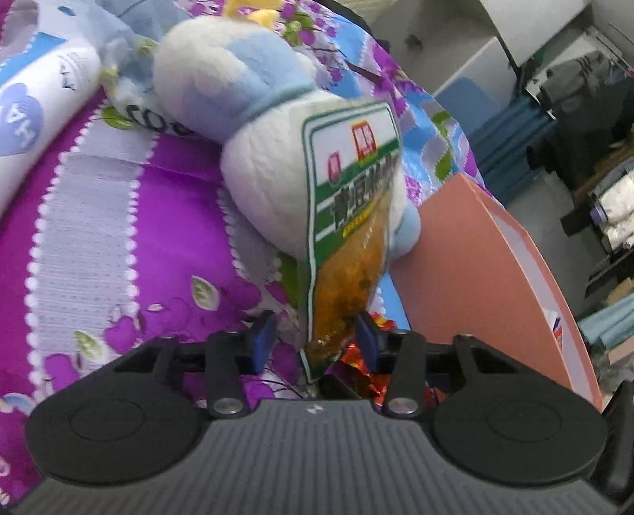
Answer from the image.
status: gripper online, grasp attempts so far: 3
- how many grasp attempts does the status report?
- 3 attempts
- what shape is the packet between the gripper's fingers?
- it's a flat, roughly rectangular packet.
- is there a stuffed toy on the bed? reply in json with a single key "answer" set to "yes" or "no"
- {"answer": "yes"}
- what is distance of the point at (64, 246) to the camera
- 0.114 metres.
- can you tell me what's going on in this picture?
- a black two-fingered gripper is positioned around a snack packet on a colorful flowered bed, with a white and blue plush toy behind it and a pink box-like object to the right.
